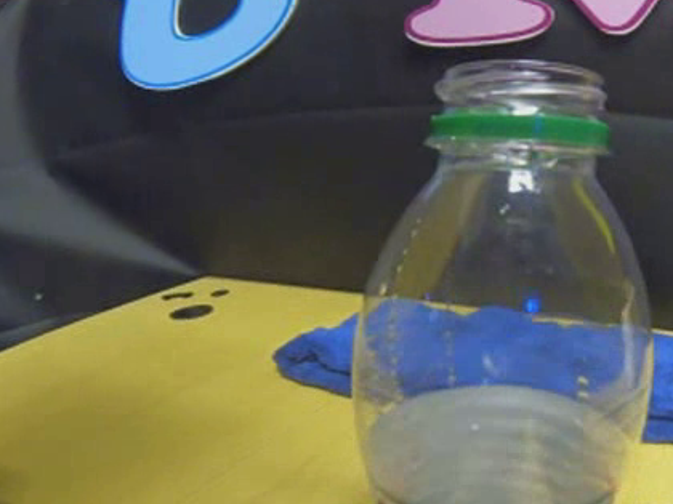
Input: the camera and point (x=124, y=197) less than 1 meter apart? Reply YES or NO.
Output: YES
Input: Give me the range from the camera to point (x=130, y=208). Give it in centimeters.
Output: I'd estimate 71.6 centimeters.
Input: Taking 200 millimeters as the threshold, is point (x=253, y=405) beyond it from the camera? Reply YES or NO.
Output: YES
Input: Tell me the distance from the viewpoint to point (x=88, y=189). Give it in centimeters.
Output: 75.3 centimeters.
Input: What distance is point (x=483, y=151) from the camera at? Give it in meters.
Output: Somewhere near 0.105 meters.
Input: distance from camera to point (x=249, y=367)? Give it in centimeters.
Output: Approximately 44.4 centimeters.
